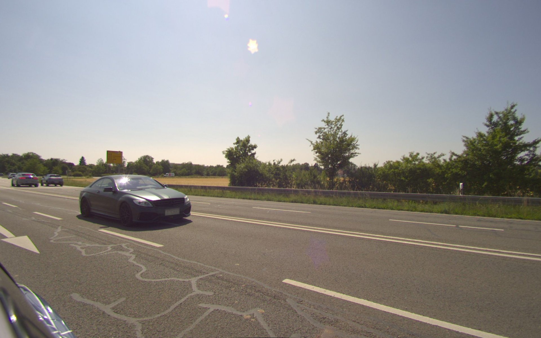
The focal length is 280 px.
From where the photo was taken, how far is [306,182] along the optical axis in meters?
22.6

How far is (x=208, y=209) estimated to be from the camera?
39.0 feet

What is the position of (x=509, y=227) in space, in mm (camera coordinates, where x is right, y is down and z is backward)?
(7073, 1680, -8189)

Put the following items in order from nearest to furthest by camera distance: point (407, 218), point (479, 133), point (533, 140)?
point (407, 218), point (533, 140), point (479, 133)

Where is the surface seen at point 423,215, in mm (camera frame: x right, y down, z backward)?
(6331, 1834, -11309)

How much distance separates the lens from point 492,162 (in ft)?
51.2

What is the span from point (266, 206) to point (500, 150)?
40.6ft

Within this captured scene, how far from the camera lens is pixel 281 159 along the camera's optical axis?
25.0 m

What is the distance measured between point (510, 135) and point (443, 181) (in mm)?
4025

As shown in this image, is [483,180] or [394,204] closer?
[394,204]

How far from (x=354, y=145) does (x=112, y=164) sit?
35035 millimetres

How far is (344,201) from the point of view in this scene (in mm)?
15044

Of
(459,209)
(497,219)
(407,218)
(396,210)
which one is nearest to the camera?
(407,218)

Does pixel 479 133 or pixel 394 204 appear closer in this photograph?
pixel 394 204

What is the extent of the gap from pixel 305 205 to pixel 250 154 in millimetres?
13114

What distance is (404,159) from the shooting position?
18.8m

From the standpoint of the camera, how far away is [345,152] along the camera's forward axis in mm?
21849

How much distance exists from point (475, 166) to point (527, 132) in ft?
9.65

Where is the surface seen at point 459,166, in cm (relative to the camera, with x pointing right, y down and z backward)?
(1132, -6, -1650)

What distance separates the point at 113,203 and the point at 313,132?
1693 cm

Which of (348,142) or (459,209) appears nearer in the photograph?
(459,209)

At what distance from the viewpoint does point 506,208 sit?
1114cm

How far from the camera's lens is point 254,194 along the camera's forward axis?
1915 centimetres
